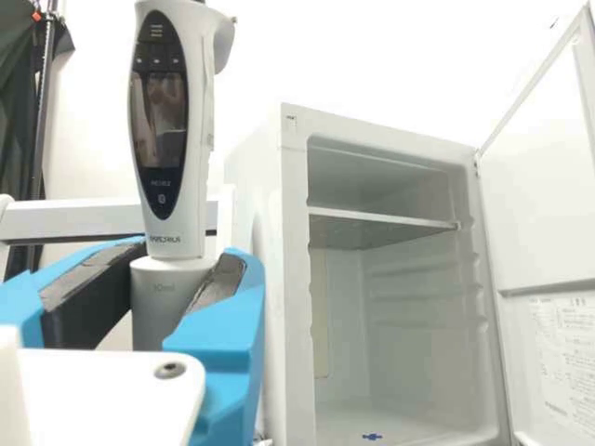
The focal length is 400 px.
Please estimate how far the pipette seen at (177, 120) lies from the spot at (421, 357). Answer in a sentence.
The distance separating the pipette seen at (177, 120) and the spot at (421, 357) is roughly 62.2 centimetres.

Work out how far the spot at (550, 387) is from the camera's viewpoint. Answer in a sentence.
The estimated depth of the spot at (550, 387) from the camera is 44.1 centimetres.

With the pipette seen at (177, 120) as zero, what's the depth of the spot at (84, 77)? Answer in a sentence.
Along the optical axis, the spot at (84, 77) is offset behind the pipette seen at (177, 120) by 117.5 centimetres.

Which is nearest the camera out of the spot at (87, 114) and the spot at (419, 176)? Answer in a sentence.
Comparing the spot at (87, 114) with the spot at (419, 176), the nearer to the camera is the spot at (419, 176).

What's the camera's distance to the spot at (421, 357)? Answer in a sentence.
The depth at the spot at (421, 357) is 63.9 centimetres.

